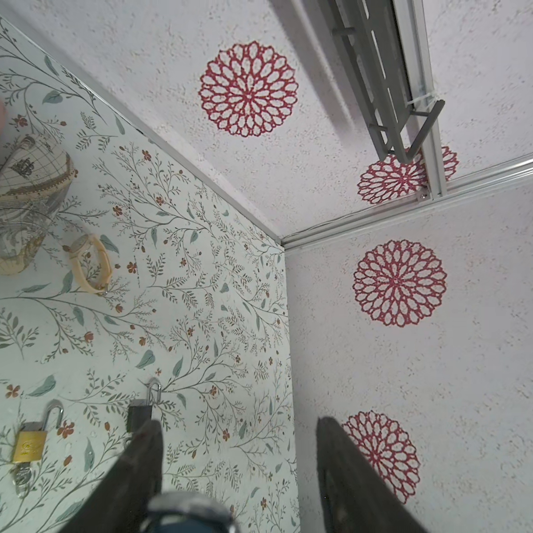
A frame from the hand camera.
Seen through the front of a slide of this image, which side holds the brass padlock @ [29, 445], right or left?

Left

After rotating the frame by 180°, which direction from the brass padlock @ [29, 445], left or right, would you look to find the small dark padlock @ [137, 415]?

Left

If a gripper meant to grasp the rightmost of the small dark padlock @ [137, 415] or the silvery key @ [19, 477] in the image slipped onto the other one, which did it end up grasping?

The silvery key

